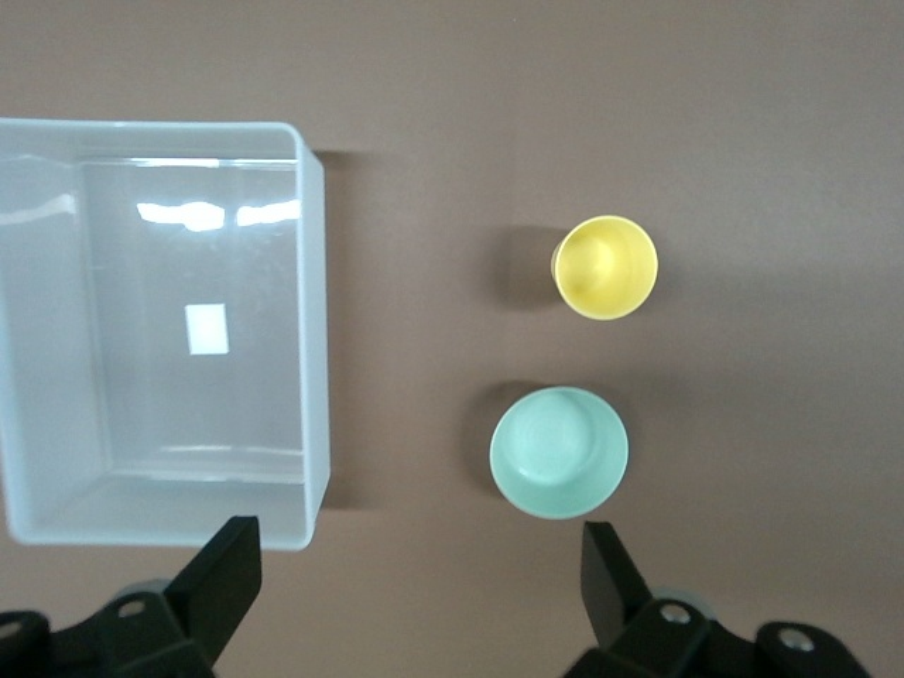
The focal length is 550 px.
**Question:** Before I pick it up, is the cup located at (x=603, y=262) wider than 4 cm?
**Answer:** yes

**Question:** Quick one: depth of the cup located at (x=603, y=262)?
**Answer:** about 48.2 cm

